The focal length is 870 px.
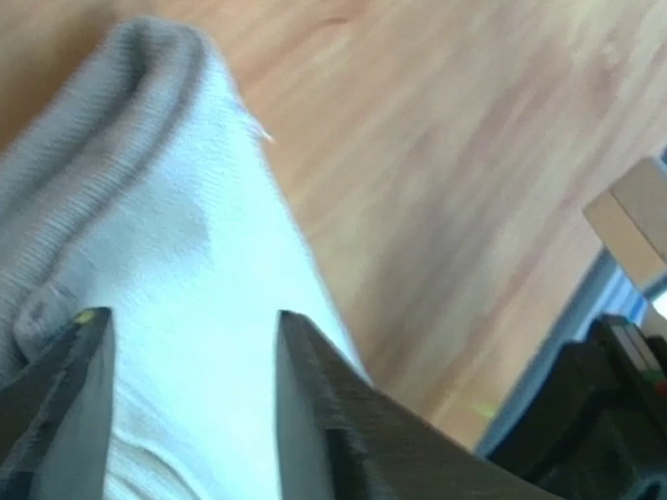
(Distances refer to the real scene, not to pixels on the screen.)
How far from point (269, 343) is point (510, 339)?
238mm

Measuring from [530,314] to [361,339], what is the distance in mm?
170

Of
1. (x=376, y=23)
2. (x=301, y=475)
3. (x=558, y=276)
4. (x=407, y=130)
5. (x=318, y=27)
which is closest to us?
(x=301, y=475)

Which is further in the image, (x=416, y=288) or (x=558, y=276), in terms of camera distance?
(x=558, y=276)

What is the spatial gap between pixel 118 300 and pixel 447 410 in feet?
0.80

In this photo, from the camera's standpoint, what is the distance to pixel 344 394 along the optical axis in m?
0.11

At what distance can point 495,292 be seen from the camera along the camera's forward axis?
393 millimetres

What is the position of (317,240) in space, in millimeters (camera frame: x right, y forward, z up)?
(-6, 256, 3)

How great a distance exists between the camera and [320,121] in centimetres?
24.0

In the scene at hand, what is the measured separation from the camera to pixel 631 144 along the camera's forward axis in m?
0.51

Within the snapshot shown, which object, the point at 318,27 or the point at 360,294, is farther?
the point at 360,294

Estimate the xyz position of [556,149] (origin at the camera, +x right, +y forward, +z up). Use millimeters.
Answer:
(97, 408, 45)

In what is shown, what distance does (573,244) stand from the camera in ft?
1.53

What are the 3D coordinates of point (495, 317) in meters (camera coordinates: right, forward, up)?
(0.069, 0.401, -0.029)

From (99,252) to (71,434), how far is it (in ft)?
0.21

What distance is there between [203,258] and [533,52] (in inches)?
8.55

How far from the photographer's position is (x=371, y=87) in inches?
10.14

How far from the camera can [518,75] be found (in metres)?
0.35

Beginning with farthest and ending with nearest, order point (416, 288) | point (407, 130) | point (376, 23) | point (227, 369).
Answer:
point (416, 288) → point (407, 130) → point (376, 23) → point (227, 369)

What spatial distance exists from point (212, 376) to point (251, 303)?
1.9 centimetres

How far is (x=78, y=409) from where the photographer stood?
101 millimetres

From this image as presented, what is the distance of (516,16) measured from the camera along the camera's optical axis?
331 mm
